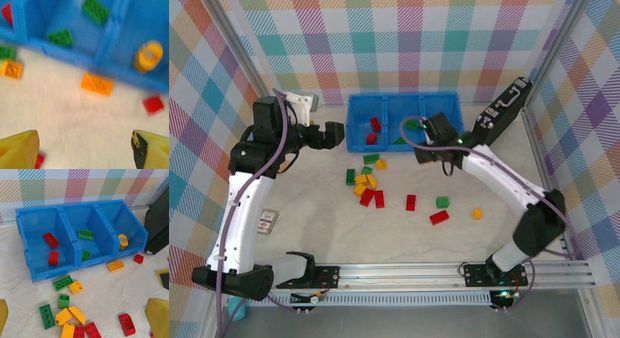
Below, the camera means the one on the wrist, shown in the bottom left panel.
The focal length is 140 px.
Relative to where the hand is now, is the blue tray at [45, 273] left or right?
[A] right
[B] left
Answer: B
